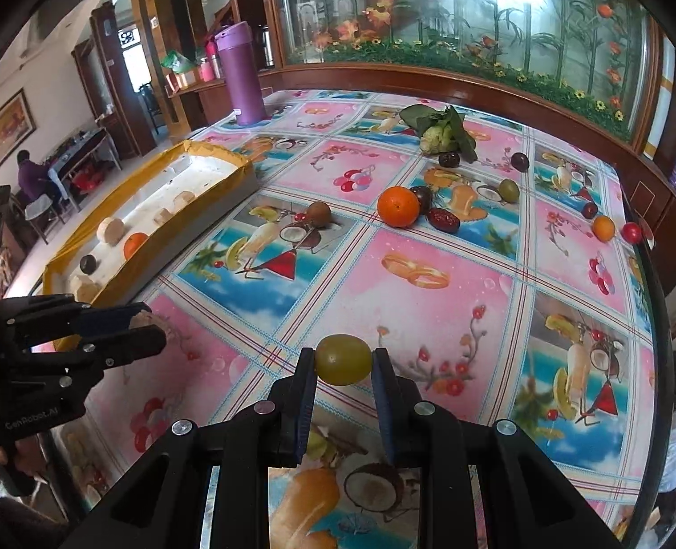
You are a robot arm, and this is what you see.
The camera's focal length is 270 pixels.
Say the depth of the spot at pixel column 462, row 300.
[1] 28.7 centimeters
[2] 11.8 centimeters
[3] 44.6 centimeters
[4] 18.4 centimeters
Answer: [4] 18.4 centimeters
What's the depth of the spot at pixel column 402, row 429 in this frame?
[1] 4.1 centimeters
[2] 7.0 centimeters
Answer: [2] 7.0 centimeters
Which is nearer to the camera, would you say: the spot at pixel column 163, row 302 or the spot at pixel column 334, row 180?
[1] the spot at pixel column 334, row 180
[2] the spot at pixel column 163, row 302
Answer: [2] the spot at pixel column 163, row 302
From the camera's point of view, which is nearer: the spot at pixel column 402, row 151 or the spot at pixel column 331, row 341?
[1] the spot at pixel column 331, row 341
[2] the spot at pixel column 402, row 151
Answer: [1] the spot at pixel column 331, row 341
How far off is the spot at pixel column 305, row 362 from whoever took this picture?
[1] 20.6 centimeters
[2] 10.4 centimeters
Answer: [2] 10.4 centimeters
